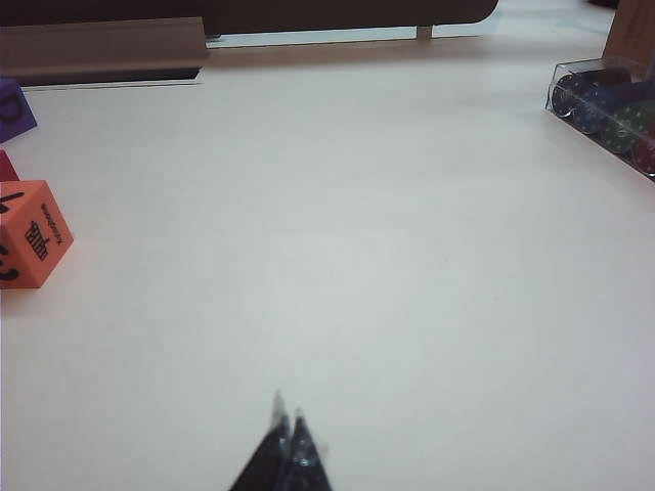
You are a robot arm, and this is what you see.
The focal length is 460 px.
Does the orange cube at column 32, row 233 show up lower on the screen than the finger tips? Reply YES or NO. NO.
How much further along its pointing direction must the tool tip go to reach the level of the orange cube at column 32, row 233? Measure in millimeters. Looking down the gripper's axis, the fingertips are behind the orange cube at column 32, row 233 by 189 mm.
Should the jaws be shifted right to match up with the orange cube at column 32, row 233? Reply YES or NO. NO.
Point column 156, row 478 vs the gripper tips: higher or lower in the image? In the image, point column 156, row 478 appears lower than the gripper tips.
